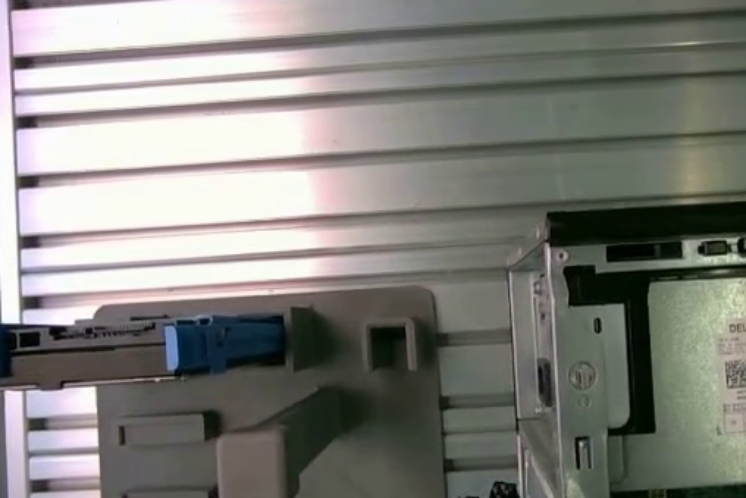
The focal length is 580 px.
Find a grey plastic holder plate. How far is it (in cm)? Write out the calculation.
Position in the image: (375, 484)
Opposite edges: (99, 442), (440, 422)
Size in the image = sqrt((440 - 99)^2 + (442 - 422)^2) = 342 px
Real size ≈ 21.6 cm
Distance = focal length * real size / size in the image = 580 * 21.6 / 342 = 36.6 cm
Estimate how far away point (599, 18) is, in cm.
37.0
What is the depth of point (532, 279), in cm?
35.5
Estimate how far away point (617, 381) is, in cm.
20.0
